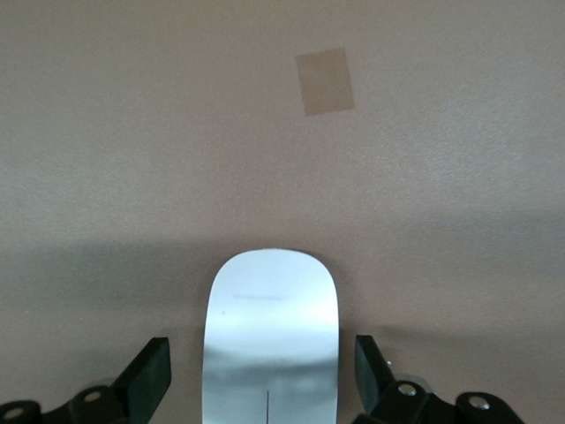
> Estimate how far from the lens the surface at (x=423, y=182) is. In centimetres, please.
16.0 centimetres
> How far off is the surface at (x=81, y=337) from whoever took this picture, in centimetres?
16.8 centimetres
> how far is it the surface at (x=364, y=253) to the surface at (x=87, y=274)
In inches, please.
5.3 inches
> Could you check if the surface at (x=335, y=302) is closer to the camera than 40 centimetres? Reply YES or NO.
YES
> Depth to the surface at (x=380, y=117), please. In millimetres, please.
161 millimetres
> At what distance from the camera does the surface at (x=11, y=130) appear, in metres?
0.171 metres
